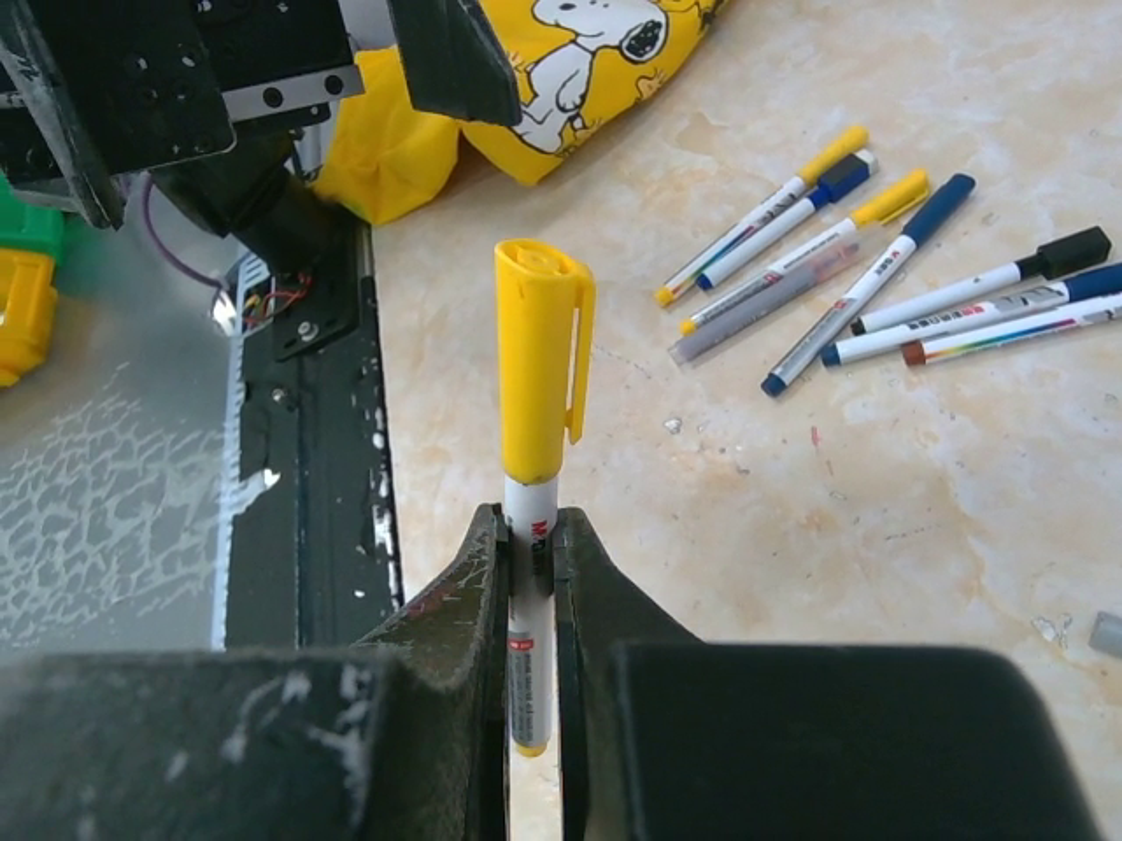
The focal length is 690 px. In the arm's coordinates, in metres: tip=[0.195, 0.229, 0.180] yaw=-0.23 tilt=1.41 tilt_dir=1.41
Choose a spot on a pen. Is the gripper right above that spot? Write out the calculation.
Pen: at (854, 135)
Going straight down, the gripper lands at: (705, 664)
Gap right in the picture ≈ 0.112 m
Gap up in the picture ≈ 0.260 m
Picture right, in the arm's axes = (cos(yaw), sin(yaw)) = (cos(-0.23), sin(-0.23)) = (0.974, -0.228)
Picture up, in the arm's axes = (-sin(yaw), cos(yaw)) = (0.228, 0.974)
Move = gap right × picture right + gap up × picture up = 0.112 × (0.974, -0.228) + 0.260 × (0.228, 0.974) = (0.168, 0.228) m
Target = tip + move = (0.195, 0.229) + (0.168, 0.228) = (0.363, 0.457) m
Length of the move = √(0.168² + 0.228²) = 0.283 m
Lined up (within 0.02 m)? 0.283 ≥ 0.02, so no
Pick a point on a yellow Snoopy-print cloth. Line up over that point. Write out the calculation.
Yellow Snoopy-print cloth: at (589, 60)
Going straight down, the gripper lands at: (705, 664)
Gap right in the picture ≈ -0.023 m
Gap up in the picture ≈ 0.350 m
Picture right, in the arm's axes = (cos(yaw), sin(yaw)) = (cos(-0.23), sin(-0.23)) = (0.974, -0.228)
Picture up, in the arm's axes = (-sin(yaw), cos(yaw)) = (0.228, 0.974)
Move = gap right × picture right + gap up × picture up = -0.023 × (0.974, -0.228) + 0.350 × (0.228, 0.974) = (0.057, 0.346) m
Target = tip + move = (0.195, 0.229) + (0.057, 0.346) = (0.252, 0.575) m
Length of the move = √(0.057² + 0.346²) = 0.351 m
Already lined up (within 0.02 m)? 0.351 ≥ 0.02, so no
